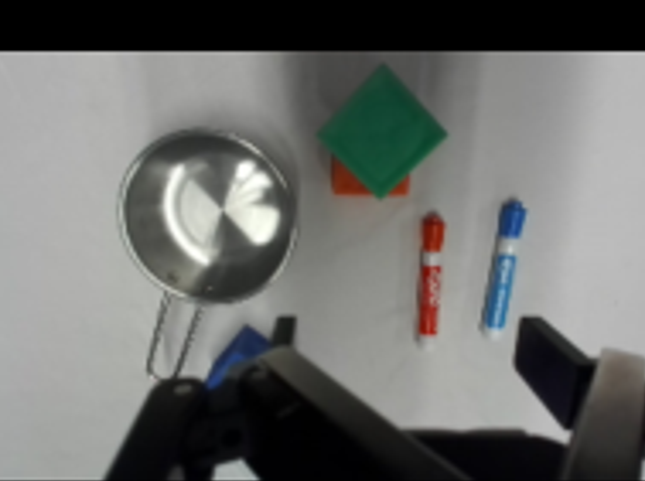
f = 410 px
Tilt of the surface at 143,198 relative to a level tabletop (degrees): 69°
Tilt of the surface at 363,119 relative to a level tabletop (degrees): 12°
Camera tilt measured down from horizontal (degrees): 77°
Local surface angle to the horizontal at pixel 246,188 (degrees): 2°
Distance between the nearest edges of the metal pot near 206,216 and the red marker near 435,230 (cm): 10.9 centimeters
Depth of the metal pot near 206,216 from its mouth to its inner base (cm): 4.5 centimeters
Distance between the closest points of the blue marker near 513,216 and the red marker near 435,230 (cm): 4.1 centimeters
